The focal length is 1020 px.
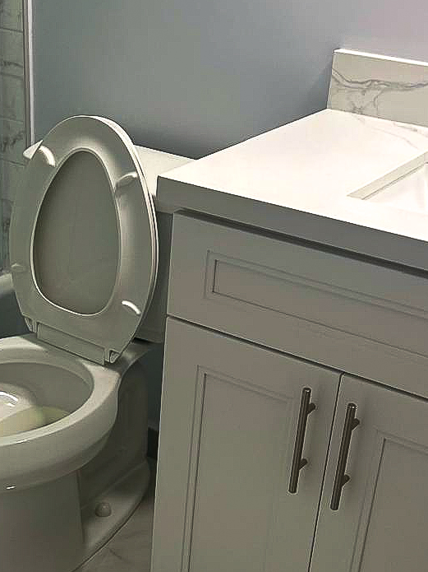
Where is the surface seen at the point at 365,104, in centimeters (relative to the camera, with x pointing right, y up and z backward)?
(27, 32, -191)

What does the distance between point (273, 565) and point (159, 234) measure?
0.69 m

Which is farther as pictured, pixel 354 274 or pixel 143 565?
pixel 143 565

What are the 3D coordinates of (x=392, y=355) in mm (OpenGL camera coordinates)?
(241, -96, -1412)

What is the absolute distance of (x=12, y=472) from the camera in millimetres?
1711

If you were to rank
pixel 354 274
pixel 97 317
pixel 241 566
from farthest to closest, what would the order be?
pixel 97 317, pixel 241 566, pixel 354 274

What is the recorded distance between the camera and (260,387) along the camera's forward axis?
5.04ft

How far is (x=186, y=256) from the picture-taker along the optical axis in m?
1.56

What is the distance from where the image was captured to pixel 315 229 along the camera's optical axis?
4.63 ft

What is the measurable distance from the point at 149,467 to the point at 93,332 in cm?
50

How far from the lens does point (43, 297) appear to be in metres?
2.06

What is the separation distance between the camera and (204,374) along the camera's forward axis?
159 cm

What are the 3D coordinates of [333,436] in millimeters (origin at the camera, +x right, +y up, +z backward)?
(174, -219, -1488)

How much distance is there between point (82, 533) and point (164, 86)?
36.8 inches

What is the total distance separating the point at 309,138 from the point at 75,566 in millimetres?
945

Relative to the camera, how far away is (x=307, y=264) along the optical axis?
1439 millimetres

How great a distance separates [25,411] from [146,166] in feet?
1.76

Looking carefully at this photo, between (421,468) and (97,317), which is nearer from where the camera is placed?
(421,468)

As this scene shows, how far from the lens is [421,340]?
1384 mm

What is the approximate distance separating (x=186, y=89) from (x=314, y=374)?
33.8 inches

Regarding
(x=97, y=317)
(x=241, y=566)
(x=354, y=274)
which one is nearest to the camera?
(x=354, y=274)

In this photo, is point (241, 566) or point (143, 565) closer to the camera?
point (241, 566)

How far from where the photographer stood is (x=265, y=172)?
1566mm
